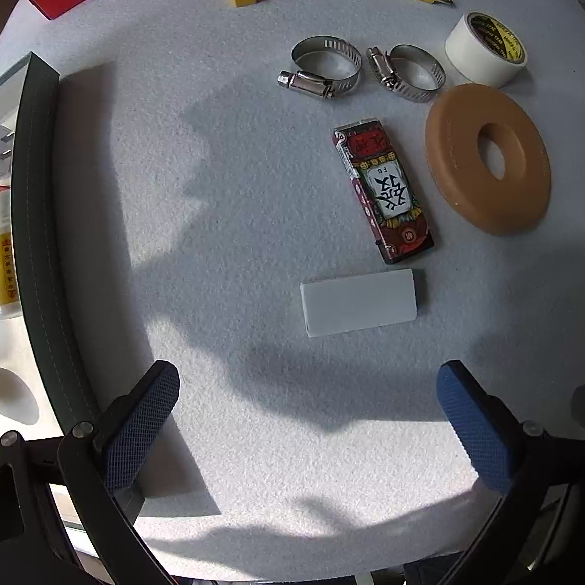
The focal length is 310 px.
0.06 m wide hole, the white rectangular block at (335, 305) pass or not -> yes
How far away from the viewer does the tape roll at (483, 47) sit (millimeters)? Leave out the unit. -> 130
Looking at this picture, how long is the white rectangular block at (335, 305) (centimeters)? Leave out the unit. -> 5.8
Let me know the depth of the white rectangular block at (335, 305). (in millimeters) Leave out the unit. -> 151
